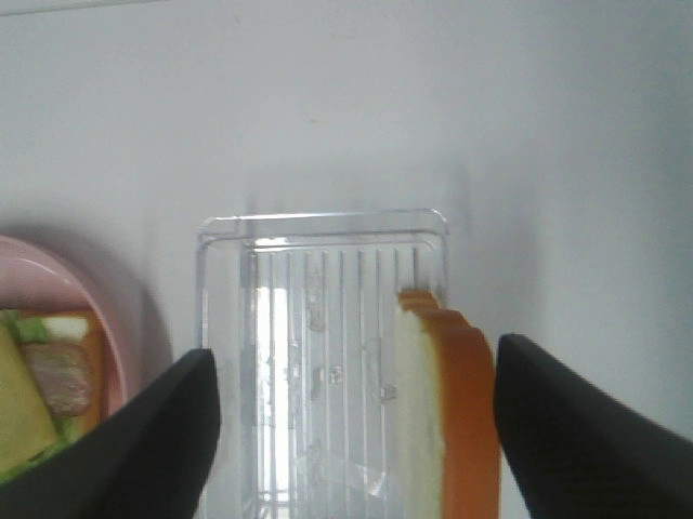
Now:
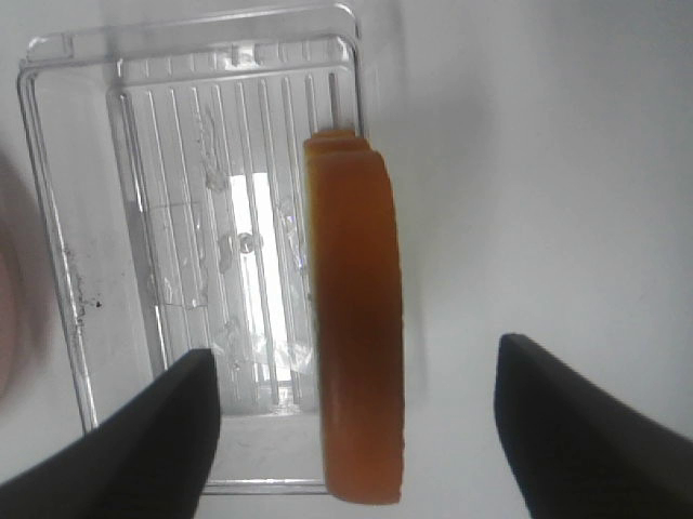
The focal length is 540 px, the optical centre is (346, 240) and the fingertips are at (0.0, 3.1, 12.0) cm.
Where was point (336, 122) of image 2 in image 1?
[415, 283]
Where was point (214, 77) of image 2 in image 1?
[325, 245]
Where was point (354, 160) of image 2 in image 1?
[463, 334]
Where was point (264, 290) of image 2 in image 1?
[346, 417]
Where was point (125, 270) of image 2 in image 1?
[234, 393]
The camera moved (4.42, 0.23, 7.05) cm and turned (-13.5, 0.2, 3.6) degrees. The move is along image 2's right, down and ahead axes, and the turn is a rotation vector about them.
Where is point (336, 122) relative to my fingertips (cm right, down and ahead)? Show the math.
In image 1: (415, 283)
Lens distortion: small
Corrected for the turn = (415, 283) rotated by (13.5, -0.2, -3.6) degrees = (412, 151)
Shift in x = 412 - 336 = 76 px
Pixels from centre = 412 - 346 = 66 px
Depth = (focal length * move right - pixels from centre * move ahead) / shift = (540 * 4.42 - 66 * 7.05) / 76 = (2386.8 - 465.3) / 76 = 1921.5 / 76 = 25.3 cm
Right of the camera = (x - centre x) * depth / focal length = (336 - 346) * 25.3 / 540 = -0.5 cm
Down from the camera = (y - centre y) * depth / focal length = (122 - 240) * 25.3 / 540 = -5.5 cm
Offset = (right, down, depth) - fingertips = (-0.5, -5.5, 25.3) - (0.0, 3.1, 12.0) = (-0.5, -8.6, 13.3) cm
Between the fingers? no
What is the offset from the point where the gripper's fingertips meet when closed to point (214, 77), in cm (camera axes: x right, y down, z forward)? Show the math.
In image 1: (325, 245)
Lens distortion: small
Corrected for the turn = (325, 245) rotated by (13.5, -0.2, -3.6) degrees = (319, 117)
Shift in x = 319 - 214 = 105 px
Pixels from centre = 319 - 346 = -27 px
Depth = (focal length * move right - pixels from centre * move ahead) / shift = (540 * 4.42 - (-27) * 7.05) / 105 = (2386.8 - (-190.35)) / 105 = 2577.15 / 105 = 24.5 cm
Right of the camera = (x - centre x) * depth / focal length = (214 - 346) * 24.5 / 540 = -6.0 cm
Down from the camera = (y - centre y) * depth / focal length = (77 - 240) * 24.5 / 540 = -7.4 cm
Offset = (right, down, depth) - fingertips = (-6.0, -7.4, 24.5) - (0.0, 3.1, 12.0) = (-6.0, -10.5, 12.5) cm
Between the fingers? no
